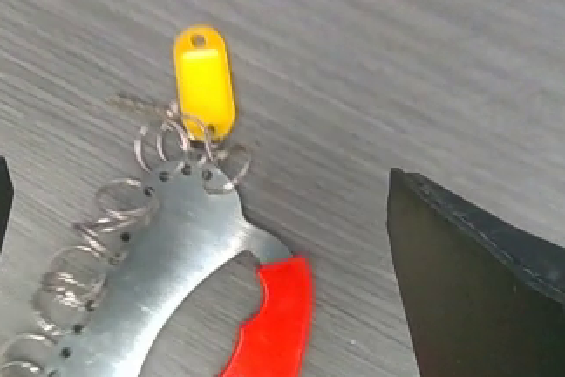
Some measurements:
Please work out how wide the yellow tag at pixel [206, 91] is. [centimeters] 2.2 centimeters
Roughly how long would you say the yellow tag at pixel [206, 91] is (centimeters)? 4.8 centimeters
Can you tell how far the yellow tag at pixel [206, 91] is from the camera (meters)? 0.280 meters
